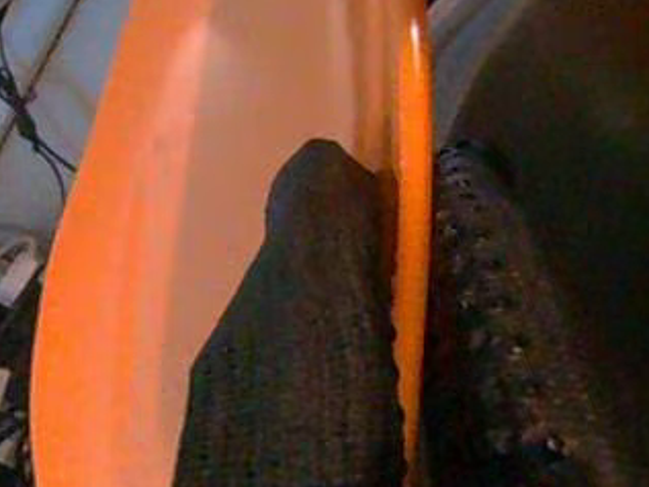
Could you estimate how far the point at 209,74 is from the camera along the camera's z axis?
0.651ft

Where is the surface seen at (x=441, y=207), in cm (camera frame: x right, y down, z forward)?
(1.1, -0.3, 7.7)

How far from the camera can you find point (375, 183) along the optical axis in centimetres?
8.4

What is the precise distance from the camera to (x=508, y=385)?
6.3cm

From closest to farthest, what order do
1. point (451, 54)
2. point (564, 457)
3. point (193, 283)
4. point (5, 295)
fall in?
point (564, 457) < point (193, 283) < point (451, 54) < point (5, 295)

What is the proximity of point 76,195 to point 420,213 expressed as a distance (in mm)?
190

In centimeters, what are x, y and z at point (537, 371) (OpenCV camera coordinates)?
(1.6, 0.9, 6.2)

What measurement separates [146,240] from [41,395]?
0.065m

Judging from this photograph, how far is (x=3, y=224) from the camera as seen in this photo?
2.668 ft

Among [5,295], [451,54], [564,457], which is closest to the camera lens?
[564,457]

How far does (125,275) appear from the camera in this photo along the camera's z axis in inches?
8.88

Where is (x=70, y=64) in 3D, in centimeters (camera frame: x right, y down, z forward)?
(-19.7, -13.9, 62.0)

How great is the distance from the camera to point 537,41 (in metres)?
0.383

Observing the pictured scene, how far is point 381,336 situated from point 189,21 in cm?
16.2

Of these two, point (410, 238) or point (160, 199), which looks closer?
point (410, 238)

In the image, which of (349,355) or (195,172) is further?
(195,172)

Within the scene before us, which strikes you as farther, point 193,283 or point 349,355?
point 193,283

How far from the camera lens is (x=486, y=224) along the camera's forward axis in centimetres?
7.3

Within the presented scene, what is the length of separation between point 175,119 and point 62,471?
100mm

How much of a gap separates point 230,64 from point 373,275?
0.128m

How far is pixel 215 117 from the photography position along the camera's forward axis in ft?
0.638

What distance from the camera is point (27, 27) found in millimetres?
583

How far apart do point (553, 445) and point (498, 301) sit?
0.012 metres
